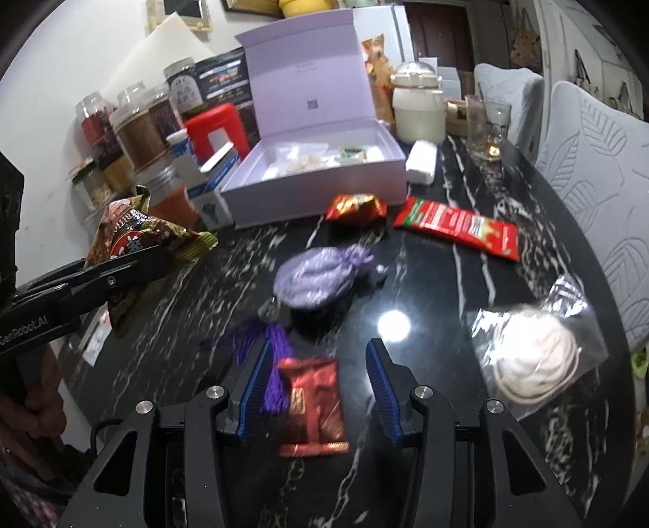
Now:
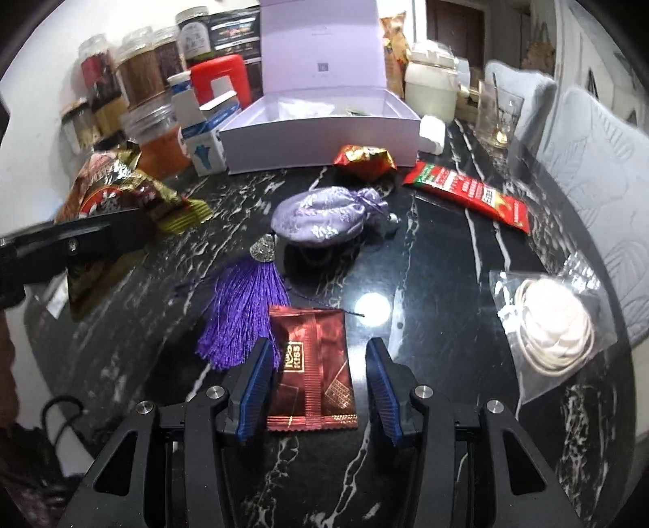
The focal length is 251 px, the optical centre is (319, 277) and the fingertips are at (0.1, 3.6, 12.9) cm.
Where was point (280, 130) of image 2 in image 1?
[276, 187]
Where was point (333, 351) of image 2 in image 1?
[328, 394]
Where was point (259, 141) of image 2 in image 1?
[259, 198]
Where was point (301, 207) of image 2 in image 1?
[296, 275]
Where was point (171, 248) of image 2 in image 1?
[192, 305]
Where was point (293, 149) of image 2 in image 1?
[291, 202]
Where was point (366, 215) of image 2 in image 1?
[355, 272]
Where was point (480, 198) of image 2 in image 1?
[467, 231]
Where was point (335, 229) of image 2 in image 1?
[324, 294]
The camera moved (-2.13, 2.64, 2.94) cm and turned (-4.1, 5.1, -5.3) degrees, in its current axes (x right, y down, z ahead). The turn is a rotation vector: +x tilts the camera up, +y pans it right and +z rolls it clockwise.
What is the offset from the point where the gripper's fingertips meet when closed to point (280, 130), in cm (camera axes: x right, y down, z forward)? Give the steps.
Same point in image 1: (276, 187)
Lens distortion: too large to triangulate
Depth by eye ≈ 22.9 cm
Right of the camera ≈ -4.1 cm
Down from the camera ≈ -15.4 cm
From the fingertips = (right, down, depth) - fingertips = (-4.1, -15.4, 22.9) - (0.1, 3.6, 12.9) = (-4.2, -19.0, 10.0) cm
Between the fingers? no
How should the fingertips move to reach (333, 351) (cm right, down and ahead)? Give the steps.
Same point in image 1: (328, 394)
Lens distortion: small
With the camera's turn undone = (328, 394) rotated by (4.1, -5.1, 5.3) degrees = (296, 372)
Disparity in x = 296 - 333 = -37 px
Pixels from centre = 296 - 319 = -23 px
Depth = (focal length * move right - pixels from centre * move ahead) / disparity = (251 * (-2.13) - (-23) * 2.94) / (-37) = (-534.63 - (-67.62)) / (-37) = -467.01 / (-37) = 12.6 cm
Right of the camera = (x - centre x) * depth / focal length = (333 - 319) * 12.6 / 251 = 0.7 cm
Down from the camera = (y - centre y) * depth / focal length = (351 - 277) * 12.6 / 251 = 3.7 cm
From the fingertips = (right, down, depth) - fingertips = (0.7, 3.7, 12.6) - (0.1, 3.6, 12.9) = (0.6, 0.1, -0.3) cm
Between the fingers? yes
